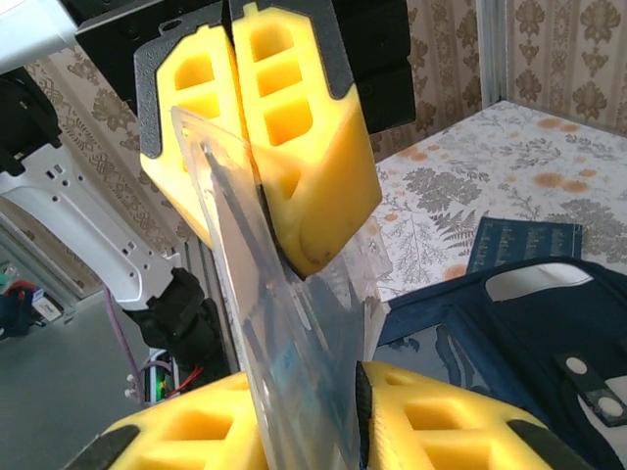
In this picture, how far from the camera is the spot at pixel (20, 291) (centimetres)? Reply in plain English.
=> About 67.6 centimetres.
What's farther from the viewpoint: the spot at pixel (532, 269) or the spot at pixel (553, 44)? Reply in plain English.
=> The spot at pixel (553, 44), I'd say.
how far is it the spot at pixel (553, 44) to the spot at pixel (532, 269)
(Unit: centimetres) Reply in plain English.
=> Roughly 55.5 centimetres.
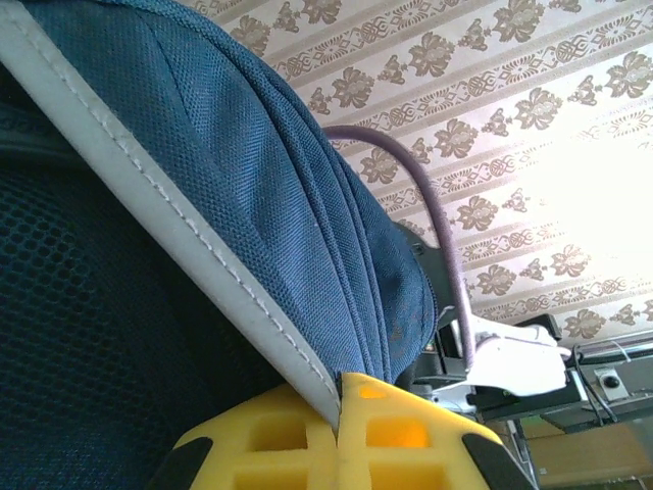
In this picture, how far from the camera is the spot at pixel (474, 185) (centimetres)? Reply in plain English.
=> About 70.2 centimetres.
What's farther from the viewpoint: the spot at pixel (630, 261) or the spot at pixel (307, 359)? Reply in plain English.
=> The spot at pixel (630, 261), I'd say.
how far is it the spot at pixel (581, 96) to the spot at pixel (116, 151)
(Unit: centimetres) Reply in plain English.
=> Roughly 74.2 centimetres.
